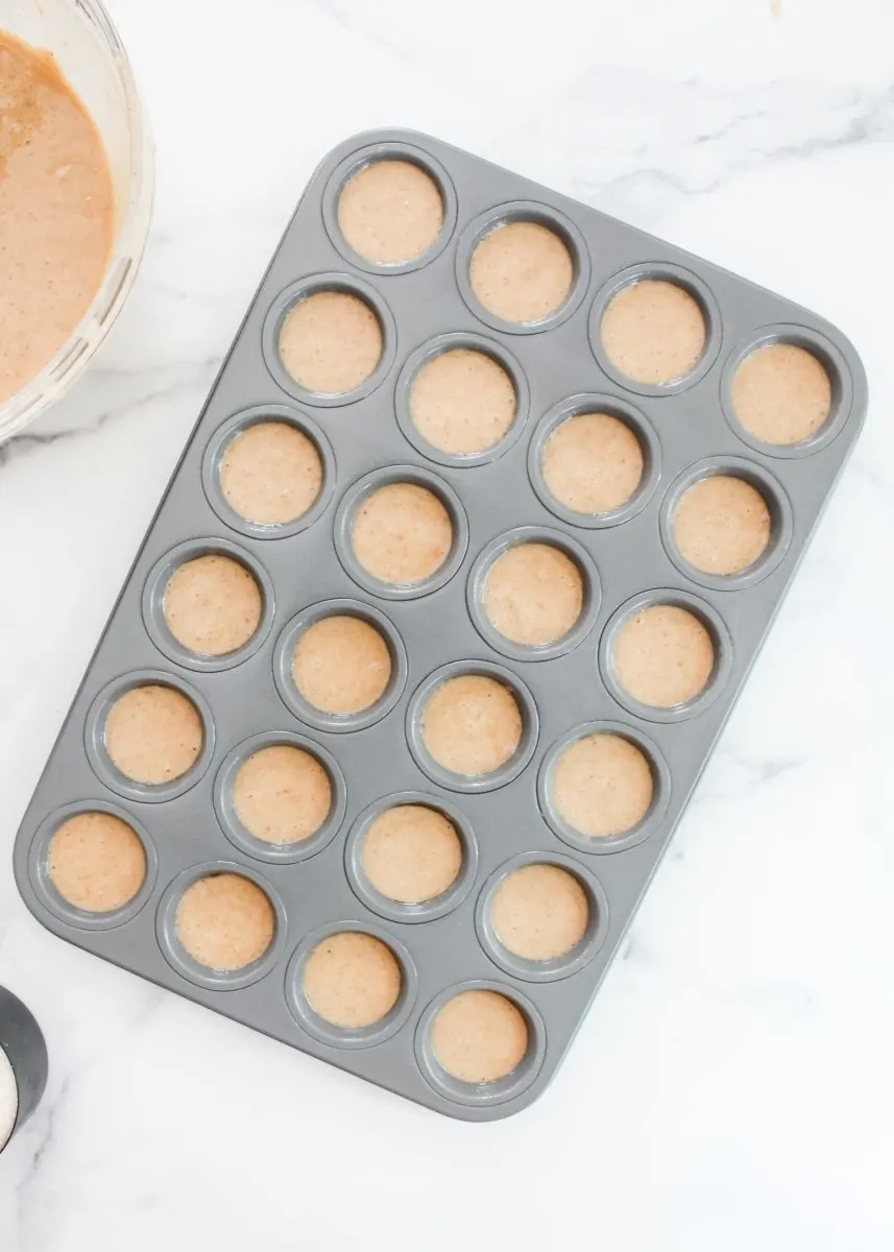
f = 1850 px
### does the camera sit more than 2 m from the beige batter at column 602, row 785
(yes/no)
No

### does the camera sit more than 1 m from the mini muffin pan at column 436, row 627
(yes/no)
No

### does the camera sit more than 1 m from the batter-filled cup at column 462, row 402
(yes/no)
No

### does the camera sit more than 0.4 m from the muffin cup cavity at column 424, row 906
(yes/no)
Yes

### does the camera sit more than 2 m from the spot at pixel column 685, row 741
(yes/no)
No

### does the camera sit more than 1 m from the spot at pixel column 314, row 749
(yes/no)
No

